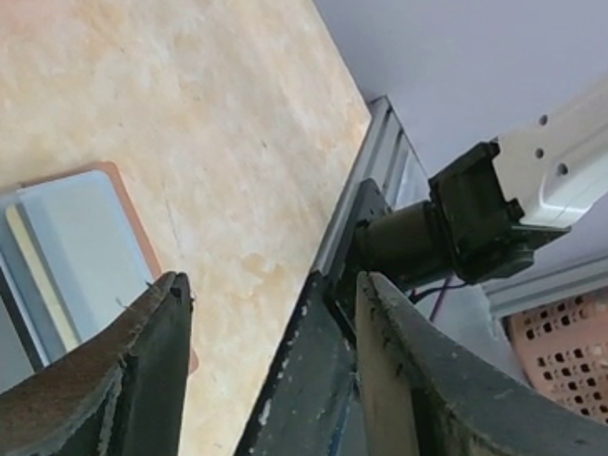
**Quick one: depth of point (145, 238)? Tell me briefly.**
From where the picture was taken, point (145, 238) is about 331 mm away.

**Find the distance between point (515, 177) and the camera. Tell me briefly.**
Relative to the camera, point (515, 177) sits at a depth of 484 mm.

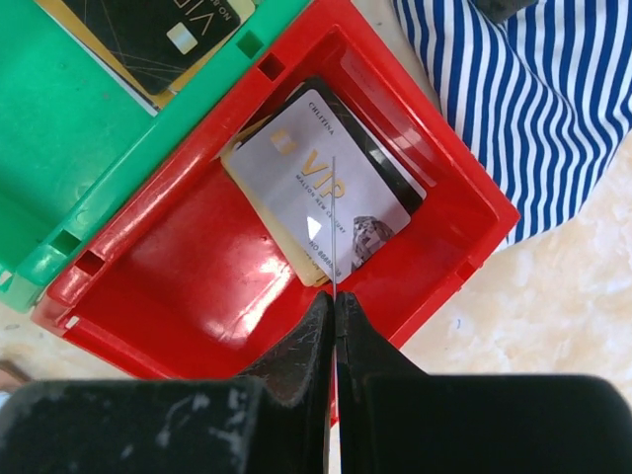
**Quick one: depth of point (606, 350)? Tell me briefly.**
From where the picture was taken, point (606, 350) is about 310 mm away.

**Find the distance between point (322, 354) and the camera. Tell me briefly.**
Relative to the camera, point (322, 354) sits at a depth of 89 mm.

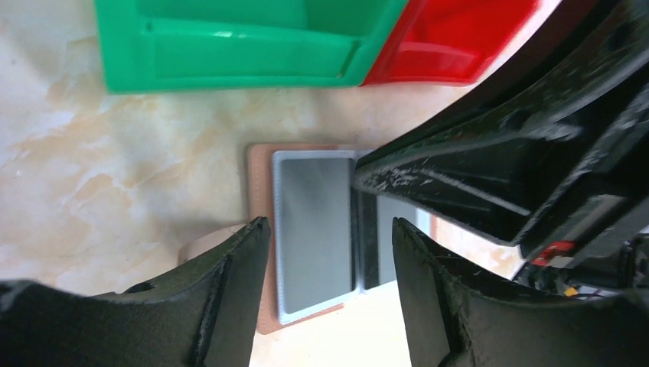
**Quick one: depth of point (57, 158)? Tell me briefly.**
From where the picture was taken, point (57, 158) is about 129 mm away.

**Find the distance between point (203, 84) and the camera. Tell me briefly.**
Relative to the camera, point (203, 84) sits at a depth of 130 mm.

